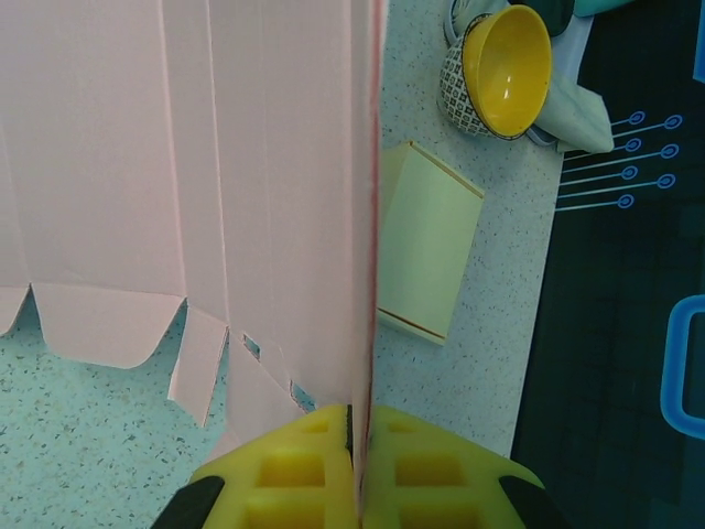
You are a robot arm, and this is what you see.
Roughly how far is the spot at pixel [643, 65] from the spot at pixel [483, 422] in the actual scene, in mm?
~481 millimetres
So how far away from us is the spot at pixel [97, 265] in this picture, in mm?
~222 millimetres
I'm trying to tell which is farther from the camera, the spot at pixel [448, 443] or the spot at pixel [84, 341].
The spot at pixel [84, 341]
Please identify which of the spot at pixel [643, 65] and the spot at pixel [413, 196] is nearest the camera.
The spot at pixel [413, 196]
I'd like the distance from the camera to the spot at pixel [483, 422]. Give it in mm.
~478 millimetres
Range to the spot at pixel [572, 317], in mm?
~504 millimetres
